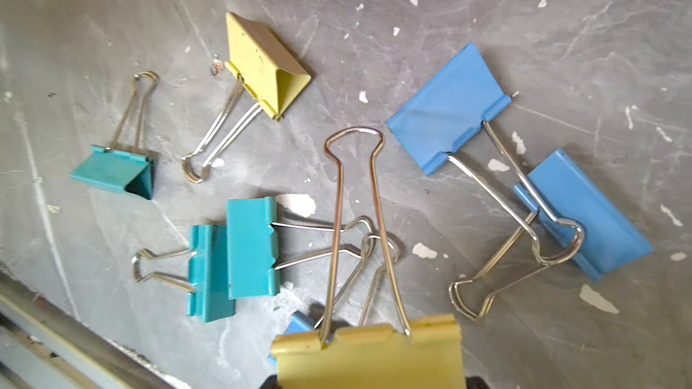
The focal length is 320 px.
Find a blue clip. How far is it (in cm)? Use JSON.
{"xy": [463, 98], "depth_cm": 15.2}
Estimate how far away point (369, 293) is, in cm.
17.2
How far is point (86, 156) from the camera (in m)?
0.238
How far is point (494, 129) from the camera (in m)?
0.163
